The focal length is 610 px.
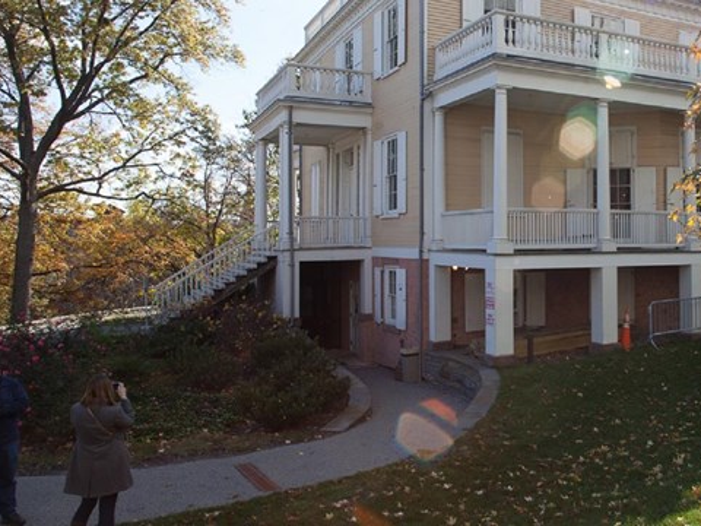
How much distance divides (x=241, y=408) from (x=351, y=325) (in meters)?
8.12

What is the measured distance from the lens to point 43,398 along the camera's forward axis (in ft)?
31.2

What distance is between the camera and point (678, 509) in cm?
525

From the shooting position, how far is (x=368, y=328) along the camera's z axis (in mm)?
17024

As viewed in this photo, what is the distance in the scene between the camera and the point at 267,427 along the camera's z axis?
9718 mm

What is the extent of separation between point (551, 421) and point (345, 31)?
14.7 m

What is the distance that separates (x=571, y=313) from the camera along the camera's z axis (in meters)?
16.1

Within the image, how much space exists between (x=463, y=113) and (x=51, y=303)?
22.4m

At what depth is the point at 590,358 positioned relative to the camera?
1244 centimetres

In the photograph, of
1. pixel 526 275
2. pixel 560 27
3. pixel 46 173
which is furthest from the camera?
pixel 46 173

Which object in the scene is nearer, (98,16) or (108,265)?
(98,16)

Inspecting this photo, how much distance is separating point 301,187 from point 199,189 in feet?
17.5

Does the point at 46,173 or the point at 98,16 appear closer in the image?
the point at 98,16

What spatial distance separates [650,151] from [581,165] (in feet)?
6.02

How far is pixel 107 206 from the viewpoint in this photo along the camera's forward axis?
2565 centimetres

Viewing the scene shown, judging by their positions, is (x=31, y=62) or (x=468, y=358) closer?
(x=468, y=358)

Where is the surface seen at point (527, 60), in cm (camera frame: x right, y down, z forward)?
(367, -418, 1251)

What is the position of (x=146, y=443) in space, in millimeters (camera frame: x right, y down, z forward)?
(-2924, 2593, 8893)

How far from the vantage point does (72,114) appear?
19262mm

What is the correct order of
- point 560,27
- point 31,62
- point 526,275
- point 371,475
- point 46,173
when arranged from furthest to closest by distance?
point 46,173
point 31,62
point 526,275
point 560,27
point 371,475

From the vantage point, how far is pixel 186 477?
7562mm

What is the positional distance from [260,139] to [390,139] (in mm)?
4670

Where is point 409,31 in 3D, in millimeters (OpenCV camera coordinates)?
(1486, -5801, 15261)
